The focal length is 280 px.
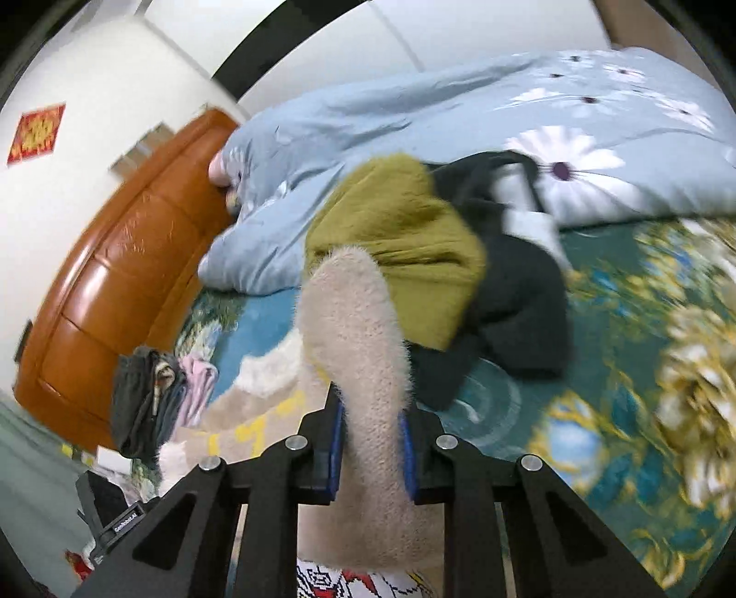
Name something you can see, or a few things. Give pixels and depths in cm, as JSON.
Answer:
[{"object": "dark garment", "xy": [519, 303], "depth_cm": 21.9}, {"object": "olive garment", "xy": [395, 238], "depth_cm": 29.9}]

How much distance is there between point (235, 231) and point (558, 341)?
69.3 cm

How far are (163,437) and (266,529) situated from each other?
646 millimetres

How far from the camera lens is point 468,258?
0.244 meters

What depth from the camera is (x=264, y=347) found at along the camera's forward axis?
0.543 m

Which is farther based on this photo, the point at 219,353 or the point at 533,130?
the point at 219,353

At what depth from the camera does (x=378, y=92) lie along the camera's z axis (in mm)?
659

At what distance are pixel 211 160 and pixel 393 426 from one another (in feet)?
4.937

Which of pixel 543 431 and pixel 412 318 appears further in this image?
pixel 412 318

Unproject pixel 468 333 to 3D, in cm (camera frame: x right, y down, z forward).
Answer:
(10.2, 1.8, 27.1)

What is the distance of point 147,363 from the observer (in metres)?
0.479

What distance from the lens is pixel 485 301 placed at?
24.0 centimetres

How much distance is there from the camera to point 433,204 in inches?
11.92

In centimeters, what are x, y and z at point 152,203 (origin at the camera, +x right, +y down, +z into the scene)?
(-92.8, -48.6, 87.5)

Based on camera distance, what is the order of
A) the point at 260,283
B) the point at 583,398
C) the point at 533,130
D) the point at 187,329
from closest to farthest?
the point at 583,398, the point at 533,130, the point at 260,283, the point at 187,329

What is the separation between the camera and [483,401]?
254 millimetres

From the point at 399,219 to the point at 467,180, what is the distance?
9.0 centimetres

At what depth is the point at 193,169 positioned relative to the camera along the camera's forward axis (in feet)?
3.336
